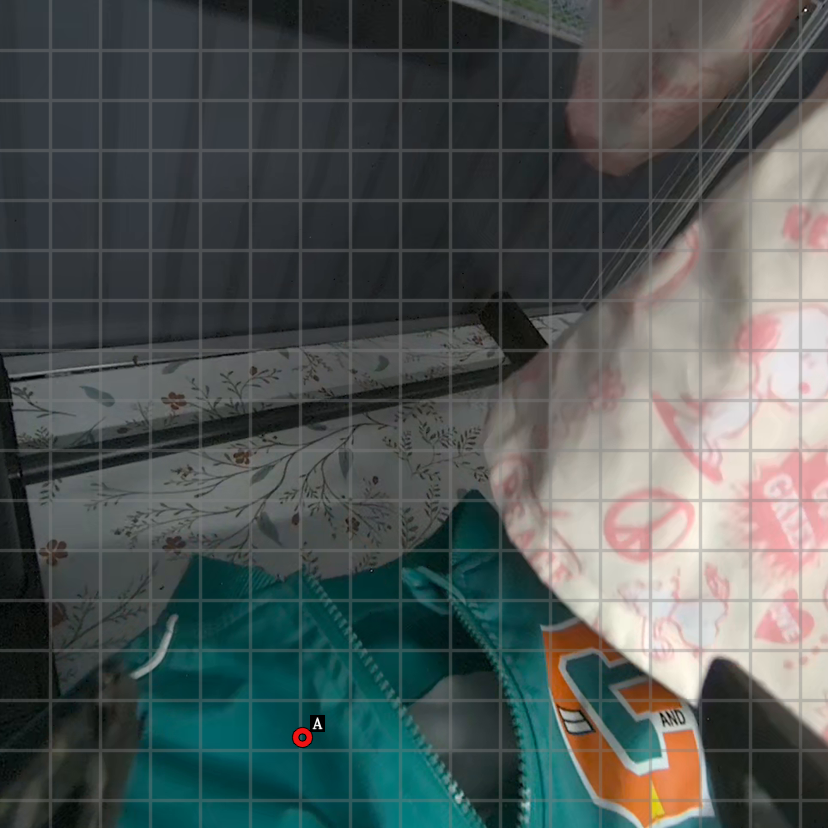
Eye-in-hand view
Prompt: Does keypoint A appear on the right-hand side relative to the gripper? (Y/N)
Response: N.

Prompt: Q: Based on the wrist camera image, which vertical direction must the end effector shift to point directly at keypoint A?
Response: Down.

